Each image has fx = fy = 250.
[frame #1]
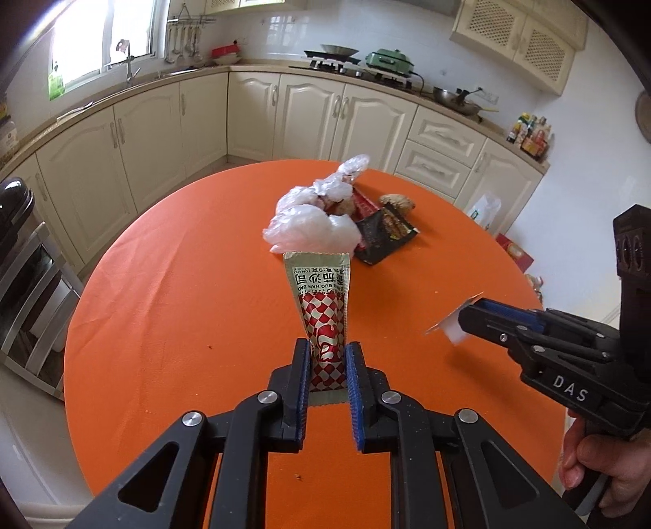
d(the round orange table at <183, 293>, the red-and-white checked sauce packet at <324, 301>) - 13.1 cm
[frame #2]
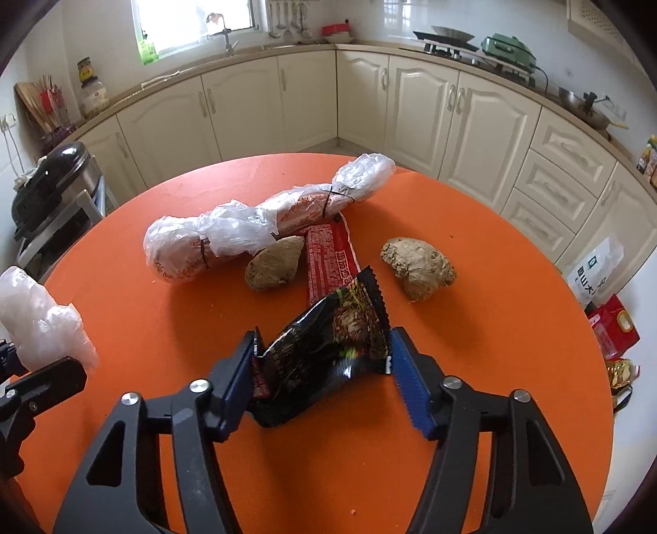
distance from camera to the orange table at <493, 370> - 10.3 cm
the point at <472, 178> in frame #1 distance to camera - 113.8 cm
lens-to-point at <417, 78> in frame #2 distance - 89.4 cm
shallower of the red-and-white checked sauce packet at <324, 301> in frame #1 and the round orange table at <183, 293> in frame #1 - the red-and-white checked sauce packet
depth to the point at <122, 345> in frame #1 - 15.0 cm
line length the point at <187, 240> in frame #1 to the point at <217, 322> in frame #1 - 10.4 cm
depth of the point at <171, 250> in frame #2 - 11.5 cm
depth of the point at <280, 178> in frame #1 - 32.3 cm
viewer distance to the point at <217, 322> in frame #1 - 18.2 cm
